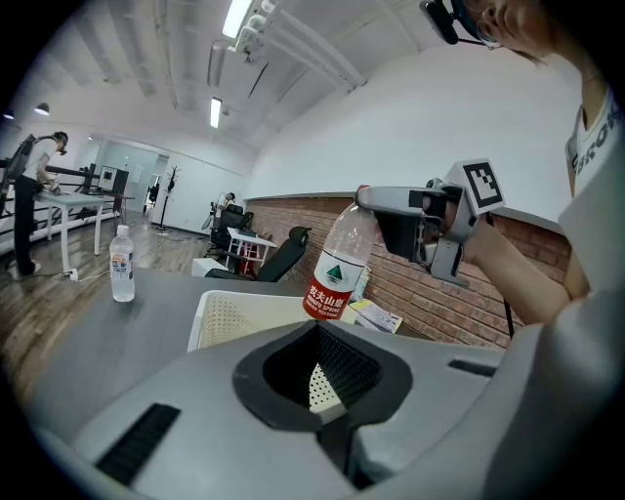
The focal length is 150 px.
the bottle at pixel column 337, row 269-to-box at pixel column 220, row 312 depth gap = 9.2 centimeters.
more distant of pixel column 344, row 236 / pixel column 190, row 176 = Pixel column 190, row 176.
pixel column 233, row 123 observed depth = 288.3 centimeters.
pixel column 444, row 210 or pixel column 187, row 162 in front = Pixel column 444, row 210.
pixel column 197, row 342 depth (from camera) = 14.2 centimeters.
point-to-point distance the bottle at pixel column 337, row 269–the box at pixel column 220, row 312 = 27.2 centimeters.
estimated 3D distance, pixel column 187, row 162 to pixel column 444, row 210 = 533.0 centimeters.
